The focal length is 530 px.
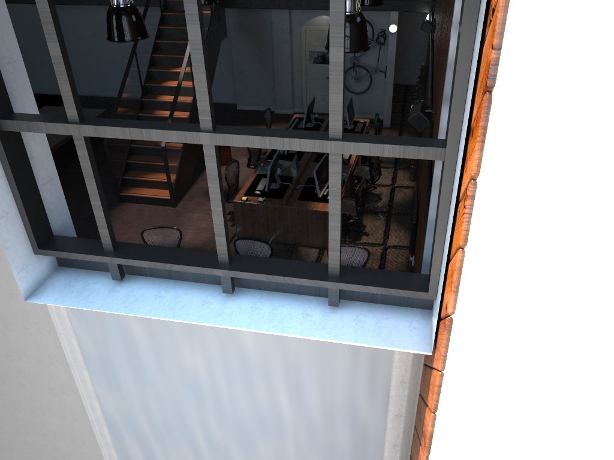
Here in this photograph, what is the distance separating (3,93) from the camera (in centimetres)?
274

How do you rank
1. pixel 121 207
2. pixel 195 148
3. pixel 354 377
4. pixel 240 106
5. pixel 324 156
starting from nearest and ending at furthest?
1. pixel 354 377
2. pixel 324 156
3. pixel 121 207
4. pixel 195 148
5. pixel 240 106

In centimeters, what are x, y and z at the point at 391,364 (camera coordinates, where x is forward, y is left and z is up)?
(361, -57, -91)

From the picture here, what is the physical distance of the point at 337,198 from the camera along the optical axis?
2.60 m

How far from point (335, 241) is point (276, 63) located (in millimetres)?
11829

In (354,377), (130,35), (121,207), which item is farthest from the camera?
(121,207)

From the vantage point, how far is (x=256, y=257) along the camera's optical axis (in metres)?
3.02

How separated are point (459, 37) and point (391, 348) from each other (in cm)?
153

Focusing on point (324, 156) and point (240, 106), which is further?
point (240, 106)

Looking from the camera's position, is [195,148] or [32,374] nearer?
[32,374]

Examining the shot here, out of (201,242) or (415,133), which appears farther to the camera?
(415,133)

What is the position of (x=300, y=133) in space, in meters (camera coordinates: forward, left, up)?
(2.49, 0.03, 0.45)

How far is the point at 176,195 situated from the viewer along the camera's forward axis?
405 inches

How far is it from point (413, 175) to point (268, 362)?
7.76 m

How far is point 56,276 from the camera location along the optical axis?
331 cm

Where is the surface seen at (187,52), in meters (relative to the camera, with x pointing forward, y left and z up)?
(10.19, 2.29, 3.41)

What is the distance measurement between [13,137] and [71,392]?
8.50 feet

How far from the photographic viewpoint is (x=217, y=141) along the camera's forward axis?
99.6 inches

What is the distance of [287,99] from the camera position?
14153mm

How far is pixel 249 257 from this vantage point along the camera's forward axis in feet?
9.89

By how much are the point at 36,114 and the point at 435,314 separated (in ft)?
7.58

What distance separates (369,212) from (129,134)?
25.1 ft

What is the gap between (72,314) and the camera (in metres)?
3.99
